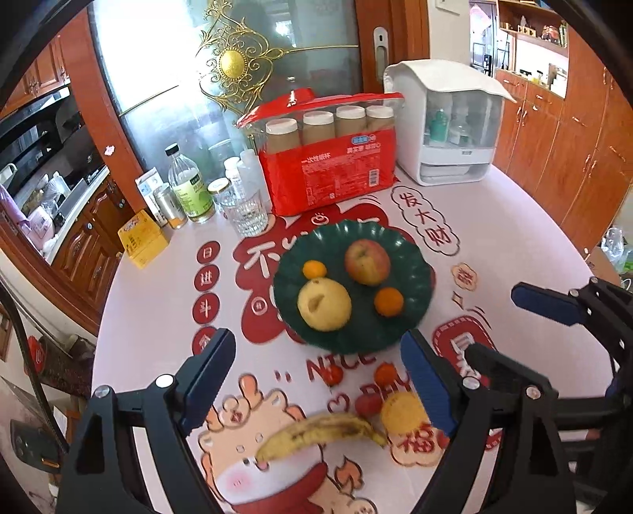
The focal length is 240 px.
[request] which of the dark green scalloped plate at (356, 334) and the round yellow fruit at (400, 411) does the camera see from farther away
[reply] Farther: the dark green scalloped plate
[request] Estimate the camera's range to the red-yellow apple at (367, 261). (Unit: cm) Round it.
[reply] Approximately 32 cm.
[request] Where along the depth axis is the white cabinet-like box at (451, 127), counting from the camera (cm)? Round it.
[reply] It's 40 cm away.
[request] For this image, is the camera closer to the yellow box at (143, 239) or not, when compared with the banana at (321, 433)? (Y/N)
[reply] N.
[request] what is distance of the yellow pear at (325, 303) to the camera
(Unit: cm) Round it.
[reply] Looks like 30 cm.
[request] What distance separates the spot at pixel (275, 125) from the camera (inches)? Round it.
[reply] Looks like 14 in.
